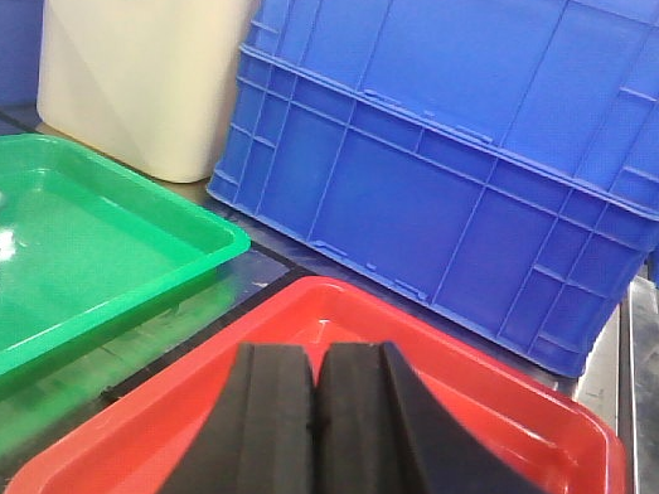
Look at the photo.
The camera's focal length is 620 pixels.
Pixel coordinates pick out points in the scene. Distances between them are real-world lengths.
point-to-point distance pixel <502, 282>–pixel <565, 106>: 6 in
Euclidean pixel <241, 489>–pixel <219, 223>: 19 in
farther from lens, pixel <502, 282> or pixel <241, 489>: pixel <502, 282>
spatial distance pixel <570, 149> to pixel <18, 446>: 17 in
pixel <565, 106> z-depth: 20 in
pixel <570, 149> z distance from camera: 20 in
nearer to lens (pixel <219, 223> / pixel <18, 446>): pixel <18, 446>
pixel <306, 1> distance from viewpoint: 22 in
